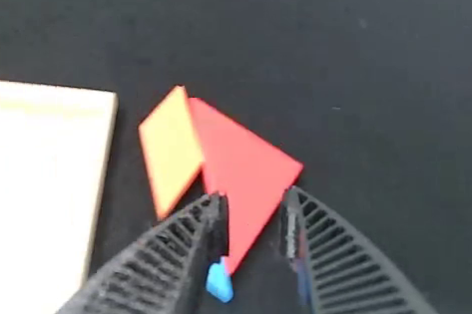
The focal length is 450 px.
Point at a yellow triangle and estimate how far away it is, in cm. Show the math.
Position in the image: (172, 152)
Edges: (144, 157), (198, 146)
Size in the image = sqrt((198 - 144)**2 + (157 - 146)**2) = 55 px
Physical size ~ 2.7 cm
Depth = focal length * physical size / size in the image = 450 * 2.7 / 55 = 22.1 cm
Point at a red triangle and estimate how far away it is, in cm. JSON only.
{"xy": [245, 168], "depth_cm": 22.2}
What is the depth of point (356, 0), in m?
0.310
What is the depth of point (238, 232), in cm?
20.5
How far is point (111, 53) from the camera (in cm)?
24.4
